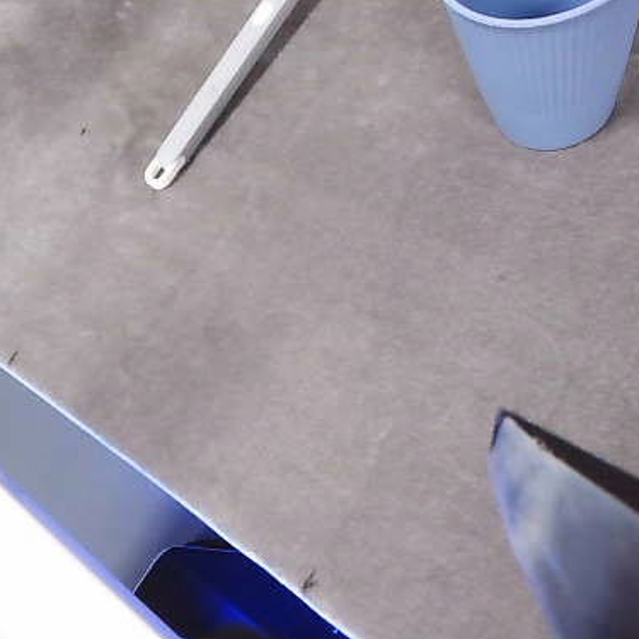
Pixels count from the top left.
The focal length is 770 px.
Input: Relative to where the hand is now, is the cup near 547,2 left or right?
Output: Right.
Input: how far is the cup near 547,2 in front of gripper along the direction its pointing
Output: 0.262 m.
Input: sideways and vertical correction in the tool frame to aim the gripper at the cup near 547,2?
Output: 0.148 m to the right; 0.063 m up.
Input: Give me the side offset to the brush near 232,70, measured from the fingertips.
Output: 0.003 m to the right.
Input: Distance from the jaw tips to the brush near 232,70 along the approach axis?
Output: 0.351 m.
